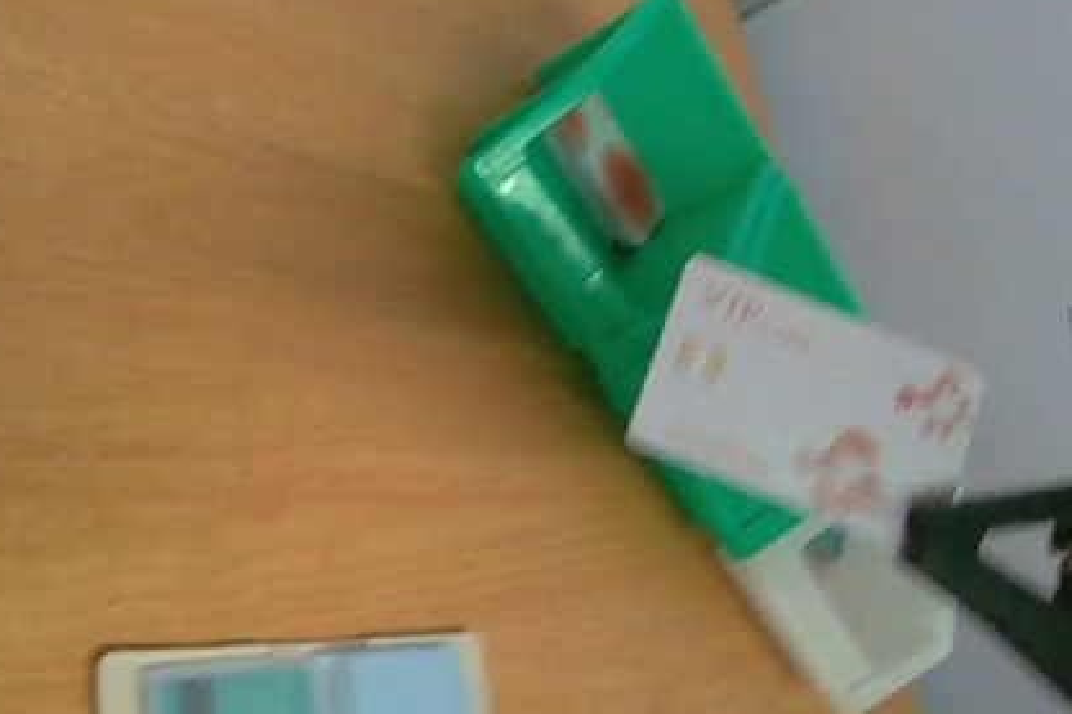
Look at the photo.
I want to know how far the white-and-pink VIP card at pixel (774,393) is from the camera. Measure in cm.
25.1 cm
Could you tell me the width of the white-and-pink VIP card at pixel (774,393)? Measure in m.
0.051 m
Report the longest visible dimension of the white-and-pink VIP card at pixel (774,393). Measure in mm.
82 mm
